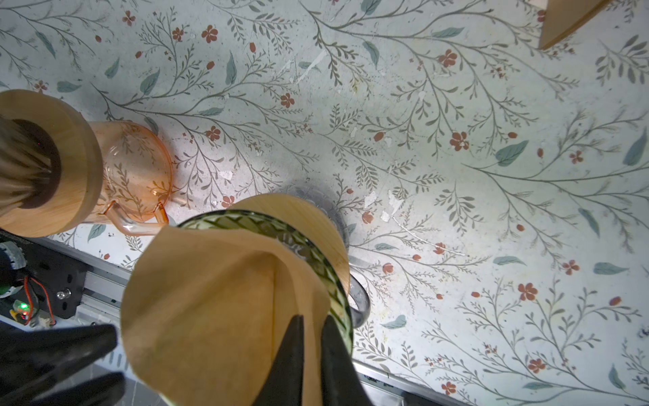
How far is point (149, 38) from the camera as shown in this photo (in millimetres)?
247

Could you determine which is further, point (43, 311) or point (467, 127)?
point (43, 311)

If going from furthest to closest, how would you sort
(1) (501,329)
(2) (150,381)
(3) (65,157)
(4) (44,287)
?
(4) (44,287)
(1) (501,329)
(3) (65,157)
(2) (150,381)

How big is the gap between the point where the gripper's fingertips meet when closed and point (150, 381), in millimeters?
72

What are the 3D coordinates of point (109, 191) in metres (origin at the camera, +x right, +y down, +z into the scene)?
(-0.239, -0.007, 0.267)

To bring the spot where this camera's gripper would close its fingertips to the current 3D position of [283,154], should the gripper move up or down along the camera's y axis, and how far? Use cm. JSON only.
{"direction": "up", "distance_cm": 9.4}

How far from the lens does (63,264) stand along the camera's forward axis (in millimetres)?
276

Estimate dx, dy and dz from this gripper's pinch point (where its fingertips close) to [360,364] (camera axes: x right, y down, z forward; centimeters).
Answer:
(5.6, 12.9, 16.8)

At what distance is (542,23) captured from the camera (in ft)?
0.69

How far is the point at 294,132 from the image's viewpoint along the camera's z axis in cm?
24.3

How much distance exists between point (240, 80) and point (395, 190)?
19.7 cm

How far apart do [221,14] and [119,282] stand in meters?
0.32

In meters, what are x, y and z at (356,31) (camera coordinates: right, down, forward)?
(0.044, -0.156, 0.227)

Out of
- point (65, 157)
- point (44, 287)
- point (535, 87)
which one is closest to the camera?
point (65, 157)

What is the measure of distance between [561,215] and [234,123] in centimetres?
34.6

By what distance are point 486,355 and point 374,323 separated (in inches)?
4.88

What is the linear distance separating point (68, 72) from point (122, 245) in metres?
0.20

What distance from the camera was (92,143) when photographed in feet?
0.55

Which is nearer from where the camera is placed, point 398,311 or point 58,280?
point 398,311

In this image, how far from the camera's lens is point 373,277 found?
25.0cm

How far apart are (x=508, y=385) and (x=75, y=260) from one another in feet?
1.72

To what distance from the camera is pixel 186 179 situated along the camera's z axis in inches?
10.19

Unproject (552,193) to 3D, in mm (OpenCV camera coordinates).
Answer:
(238, -4, 225)

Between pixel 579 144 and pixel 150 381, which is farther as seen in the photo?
pixel 579 144

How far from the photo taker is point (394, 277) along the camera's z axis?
0.25m

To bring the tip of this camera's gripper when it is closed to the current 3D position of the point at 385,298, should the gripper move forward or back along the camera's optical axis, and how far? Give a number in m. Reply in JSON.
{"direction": "forward", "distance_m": 0.157}

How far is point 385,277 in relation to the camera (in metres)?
0.25
